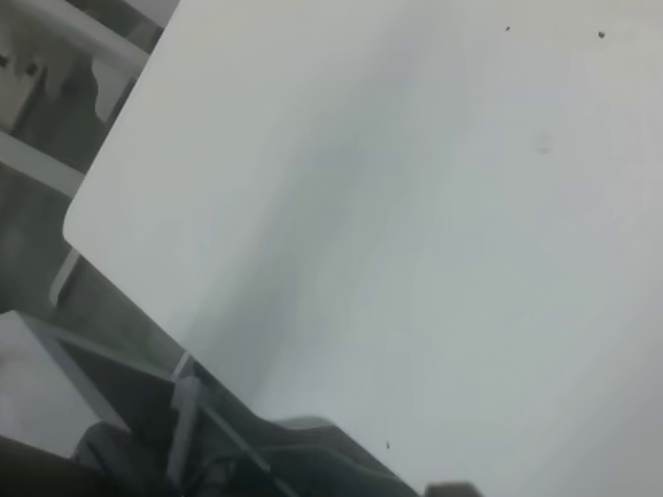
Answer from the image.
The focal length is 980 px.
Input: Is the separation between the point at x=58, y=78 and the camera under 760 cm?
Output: yes
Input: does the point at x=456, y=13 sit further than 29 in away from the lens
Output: no
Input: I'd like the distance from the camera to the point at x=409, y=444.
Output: 46.7 cm
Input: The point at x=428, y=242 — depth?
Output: 51.3 cm
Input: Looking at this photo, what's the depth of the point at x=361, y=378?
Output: 50.9 cm
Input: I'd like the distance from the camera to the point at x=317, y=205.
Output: 59.8 cm
